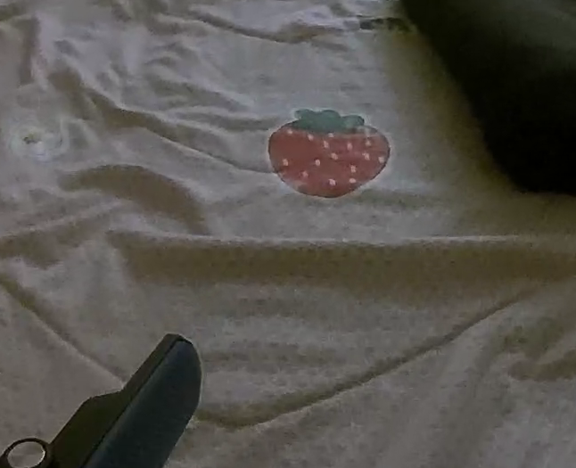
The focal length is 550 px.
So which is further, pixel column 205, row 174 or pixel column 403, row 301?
pixel column 205, row 174
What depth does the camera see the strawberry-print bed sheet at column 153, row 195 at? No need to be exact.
23 cm
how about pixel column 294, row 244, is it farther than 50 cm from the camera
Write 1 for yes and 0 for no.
0
